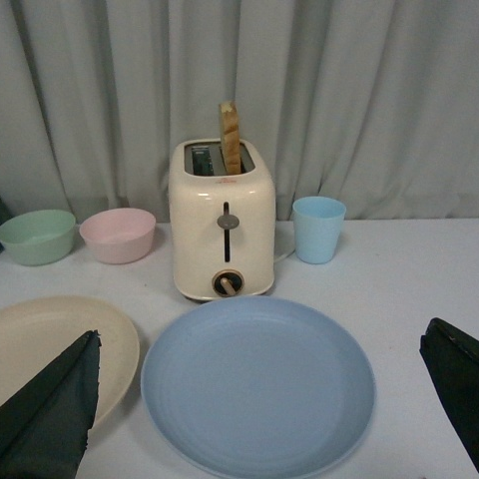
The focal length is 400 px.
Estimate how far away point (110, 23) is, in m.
0.524
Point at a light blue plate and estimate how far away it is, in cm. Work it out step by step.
Position in the image: (257, 386)
Endpoints: (142, 387), (374, 387)
Apparent span = 374 - 142 = 232 px
Real span: about 21.7 cm
Distance from the camera = focal length * real span / apparent span = 400 * 21.7 / 232 = 37.4 cm
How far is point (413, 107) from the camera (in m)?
0.599
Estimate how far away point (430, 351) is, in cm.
9.7
